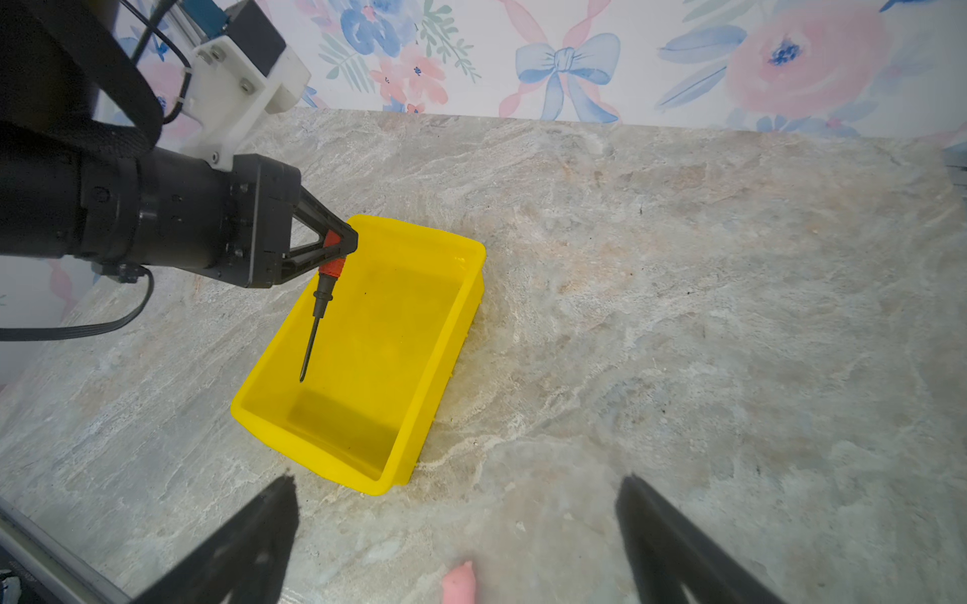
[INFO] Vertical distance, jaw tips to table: 25 cm
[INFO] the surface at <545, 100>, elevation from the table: 2 cm
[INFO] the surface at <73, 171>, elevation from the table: 29 cm
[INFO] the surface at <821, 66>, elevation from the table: 7 cm
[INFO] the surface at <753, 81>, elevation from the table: 5 cm
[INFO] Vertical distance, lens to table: 36 cm
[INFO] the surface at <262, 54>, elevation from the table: 28 cm
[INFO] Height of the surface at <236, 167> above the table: 25 cm
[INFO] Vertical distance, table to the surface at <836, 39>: 9 cm
